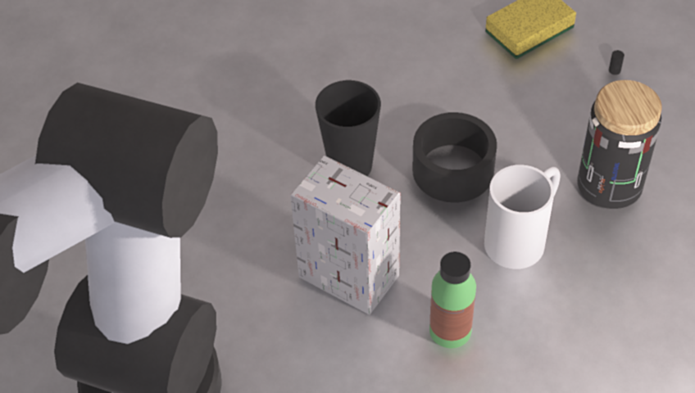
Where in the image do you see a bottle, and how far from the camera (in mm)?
(452, 301), 1182 mm

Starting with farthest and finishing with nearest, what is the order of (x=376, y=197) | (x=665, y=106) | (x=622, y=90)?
(x=665, y=106)
(x=622, y=90)
(x=376, y=197)

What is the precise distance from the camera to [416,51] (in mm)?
1515

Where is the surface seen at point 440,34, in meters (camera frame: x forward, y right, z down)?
(1.532, 0.118, -0.206)

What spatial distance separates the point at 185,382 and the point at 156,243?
16.8 centimetres

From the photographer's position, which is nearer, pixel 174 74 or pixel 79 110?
pixel 79 110

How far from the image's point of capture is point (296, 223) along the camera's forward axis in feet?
4.027

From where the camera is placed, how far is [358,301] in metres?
1.270

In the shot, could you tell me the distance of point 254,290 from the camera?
4.270 feet

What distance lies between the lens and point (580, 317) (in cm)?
127.0

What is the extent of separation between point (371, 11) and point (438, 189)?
31.7 centimetres

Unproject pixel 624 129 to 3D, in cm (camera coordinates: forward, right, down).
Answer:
(124.8, 28.6, -6.9)

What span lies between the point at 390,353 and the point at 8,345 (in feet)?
1.316

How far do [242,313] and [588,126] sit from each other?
0.422 meters

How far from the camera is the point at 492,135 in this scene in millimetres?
1364

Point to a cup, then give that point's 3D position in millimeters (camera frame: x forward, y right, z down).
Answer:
(349, 112), at (1373, 2, -96)

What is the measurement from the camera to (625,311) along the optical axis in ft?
4.175

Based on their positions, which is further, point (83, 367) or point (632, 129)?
point (632, 129)

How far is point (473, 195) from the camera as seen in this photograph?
1.363 m
